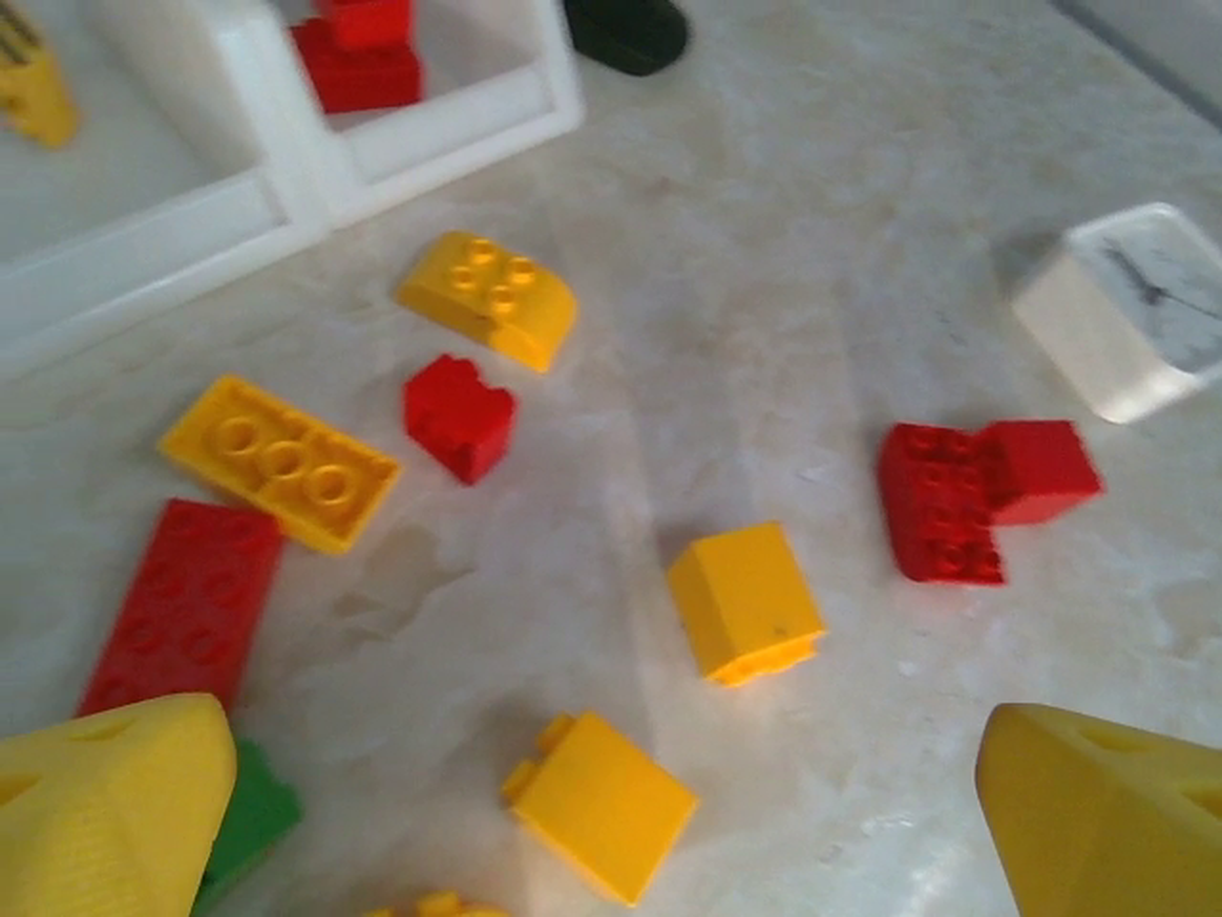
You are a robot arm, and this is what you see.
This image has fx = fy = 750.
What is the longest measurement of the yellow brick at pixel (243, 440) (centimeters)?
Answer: approximately 6.4 cm
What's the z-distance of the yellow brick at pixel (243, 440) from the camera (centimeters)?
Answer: approximately 23.3 cm
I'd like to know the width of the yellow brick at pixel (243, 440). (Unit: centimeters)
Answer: approximately 3.2 cm
